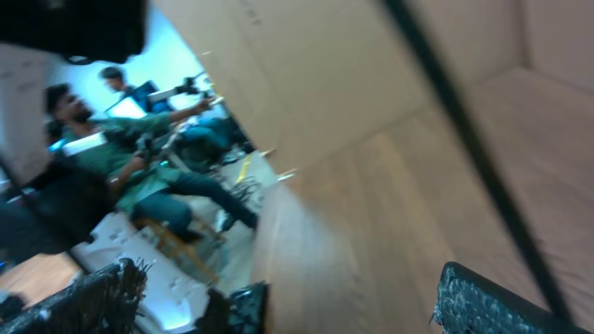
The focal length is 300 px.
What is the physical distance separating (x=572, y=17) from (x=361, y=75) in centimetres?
43.1

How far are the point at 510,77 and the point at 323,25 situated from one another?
502 mm

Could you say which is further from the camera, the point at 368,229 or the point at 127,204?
the point at 127,204

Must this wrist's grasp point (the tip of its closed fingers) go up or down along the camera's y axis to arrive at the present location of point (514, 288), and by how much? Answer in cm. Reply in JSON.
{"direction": "down", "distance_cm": 13.1}

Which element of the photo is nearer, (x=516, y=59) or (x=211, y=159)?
(x=516, y=59)

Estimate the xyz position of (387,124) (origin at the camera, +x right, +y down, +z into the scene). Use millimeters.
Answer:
(280, -123, 902)

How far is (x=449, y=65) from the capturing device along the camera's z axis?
0.809 meters

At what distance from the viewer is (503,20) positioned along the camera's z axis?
74.9cm

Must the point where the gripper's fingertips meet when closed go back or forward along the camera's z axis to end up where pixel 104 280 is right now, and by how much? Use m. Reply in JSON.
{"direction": "back", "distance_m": 0.017}

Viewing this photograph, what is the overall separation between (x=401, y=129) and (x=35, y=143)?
2.611 feet

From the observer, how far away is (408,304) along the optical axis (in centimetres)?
46.0

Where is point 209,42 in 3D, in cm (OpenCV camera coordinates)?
(-22.5, -32.7, 79.4)

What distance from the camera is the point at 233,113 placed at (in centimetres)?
90.3

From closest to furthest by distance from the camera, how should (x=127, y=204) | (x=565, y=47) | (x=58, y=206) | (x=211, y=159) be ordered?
(x=58, y=206), (x=565, y=47), (x=127, y=204), (x=211, y=159)

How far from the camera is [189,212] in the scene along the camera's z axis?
1.906m

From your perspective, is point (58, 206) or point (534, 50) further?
point (534, 50)

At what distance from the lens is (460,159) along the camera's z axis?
643 mm

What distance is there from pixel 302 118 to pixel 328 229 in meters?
0.360

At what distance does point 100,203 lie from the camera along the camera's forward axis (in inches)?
14.44

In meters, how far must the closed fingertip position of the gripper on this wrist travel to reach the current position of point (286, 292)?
0.563

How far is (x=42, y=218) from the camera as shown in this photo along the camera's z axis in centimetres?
31.1

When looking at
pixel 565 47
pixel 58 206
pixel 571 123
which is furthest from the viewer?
pixel 565 47

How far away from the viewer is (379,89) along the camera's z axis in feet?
2.780

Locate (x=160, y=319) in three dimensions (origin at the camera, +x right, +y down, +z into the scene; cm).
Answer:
(-18.8, 21.6, 41.8)

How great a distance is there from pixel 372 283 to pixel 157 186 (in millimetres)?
1726

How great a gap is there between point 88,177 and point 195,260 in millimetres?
1884

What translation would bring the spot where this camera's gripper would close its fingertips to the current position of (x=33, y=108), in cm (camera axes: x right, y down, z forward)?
(-24.8, -9.0, 18.9)
